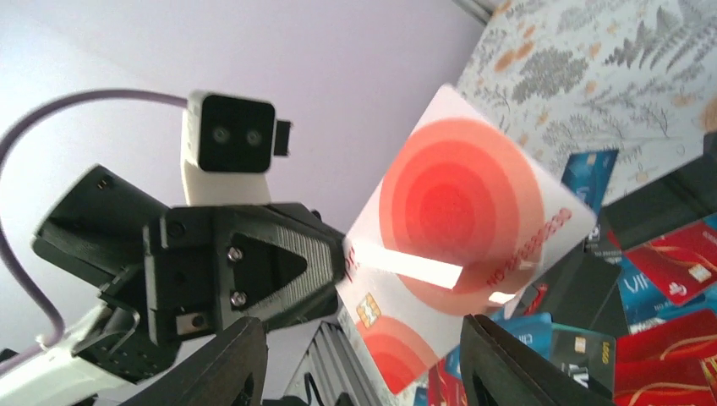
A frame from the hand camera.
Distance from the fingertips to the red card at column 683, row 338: 27.7 cm.
